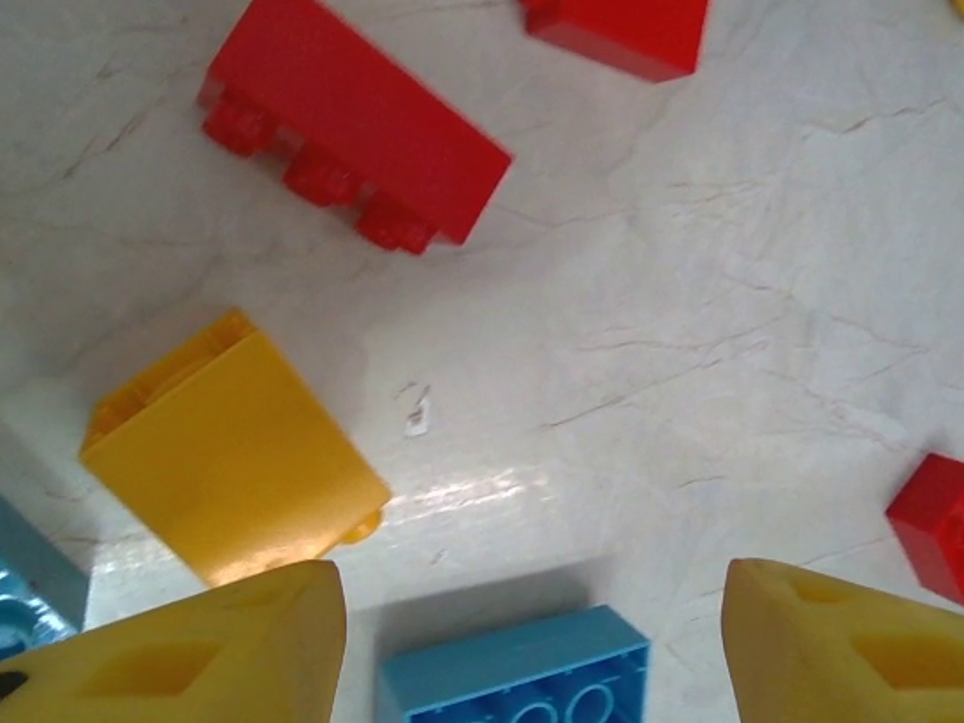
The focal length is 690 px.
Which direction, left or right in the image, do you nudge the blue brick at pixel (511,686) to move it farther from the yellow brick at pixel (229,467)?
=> right
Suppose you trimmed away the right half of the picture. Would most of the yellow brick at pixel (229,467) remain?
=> yes
